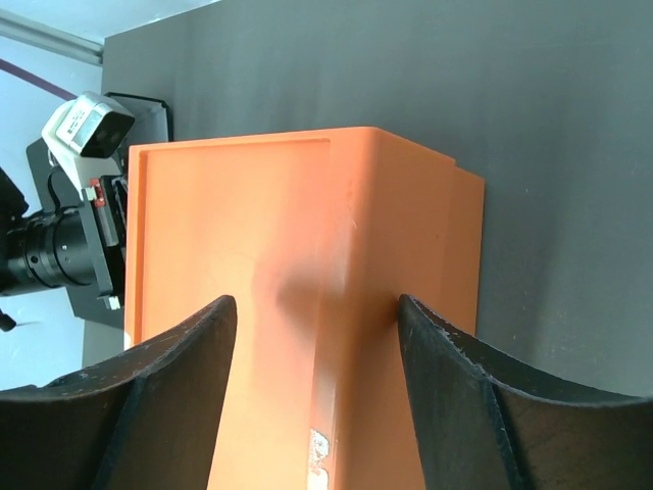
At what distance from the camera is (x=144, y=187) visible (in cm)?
22.2

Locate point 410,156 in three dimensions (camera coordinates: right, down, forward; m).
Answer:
(0.032, -0.035, 0.151)

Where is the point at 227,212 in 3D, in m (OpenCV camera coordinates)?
(-0.044, -0.016, 0.178)

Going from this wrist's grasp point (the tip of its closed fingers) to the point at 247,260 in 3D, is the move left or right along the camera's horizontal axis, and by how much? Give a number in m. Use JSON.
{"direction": "left", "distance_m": 0.030}

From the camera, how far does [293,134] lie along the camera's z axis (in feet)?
0.493

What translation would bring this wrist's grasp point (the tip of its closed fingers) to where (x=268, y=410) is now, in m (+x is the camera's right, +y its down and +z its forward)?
(-0.020, 0.047, 0.015)

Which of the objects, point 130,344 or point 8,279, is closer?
point 130,344

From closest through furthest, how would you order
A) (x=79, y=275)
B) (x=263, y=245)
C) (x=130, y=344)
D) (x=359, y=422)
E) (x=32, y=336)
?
1. (x=359, y=422)
2. (x=263, y=245)
3. (x=130, y=344)
4. (x=79, y=275)
5. (x=32, y=336)

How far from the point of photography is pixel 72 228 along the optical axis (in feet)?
0.976

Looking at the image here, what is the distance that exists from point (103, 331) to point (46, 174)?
0.838 feet

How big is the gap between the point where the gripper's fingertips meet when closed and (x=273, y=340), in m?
0.027

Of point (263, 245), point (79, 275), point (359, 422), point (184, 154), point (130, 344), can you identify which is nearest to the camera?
point (359, 422)

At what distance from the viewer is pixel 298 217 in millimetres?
151

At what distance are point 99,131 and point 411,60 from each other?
8.99 inches

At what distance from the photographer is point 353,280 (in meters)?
0.134

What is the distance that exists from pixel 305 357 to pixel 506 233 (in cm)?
15.7

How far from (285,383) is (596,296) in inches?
6.78

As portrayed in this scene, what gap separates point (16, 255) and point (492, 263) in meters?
0.340

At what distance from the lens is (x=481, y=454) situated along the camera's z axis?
0.072 meters

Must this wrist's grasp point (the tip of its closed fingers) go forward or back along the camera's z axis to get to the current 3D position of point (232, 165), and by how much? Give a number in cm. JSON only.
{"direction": "forward", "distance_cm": 2.6}

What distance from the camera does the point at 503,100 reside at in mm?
241

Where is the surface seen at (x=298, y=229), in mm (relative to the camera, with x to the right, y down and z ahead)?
(-11, -7, 151)

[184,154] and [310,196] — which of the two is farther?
[184,154]

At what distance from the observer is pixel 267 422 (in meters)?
0.164

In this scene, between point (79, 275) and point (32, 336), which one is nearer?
point (79, 275)

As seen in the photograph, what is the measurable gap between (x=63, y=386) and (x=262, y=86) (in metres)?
0.359

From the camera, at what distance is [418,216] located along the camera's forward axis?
0.160 meters
